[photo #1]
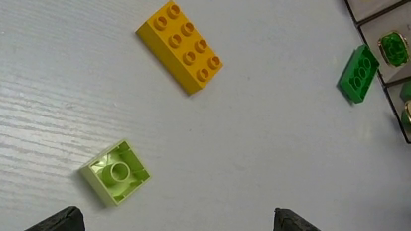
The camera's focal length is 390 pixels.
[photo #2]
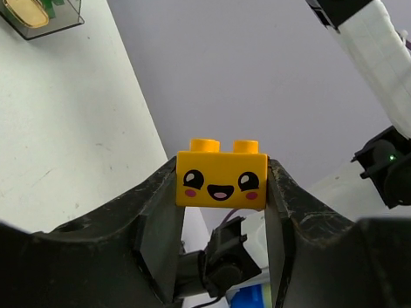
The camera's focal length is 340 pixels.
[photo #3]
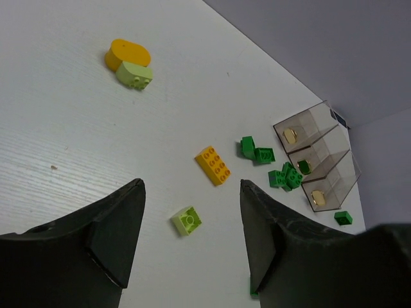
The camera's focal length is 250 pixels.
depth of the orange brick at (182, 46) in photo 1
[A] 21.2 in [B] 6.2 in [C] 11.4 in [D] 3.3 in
C
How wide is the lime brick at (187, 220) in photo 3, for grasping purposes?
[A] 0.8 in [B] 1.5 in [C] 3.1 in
B
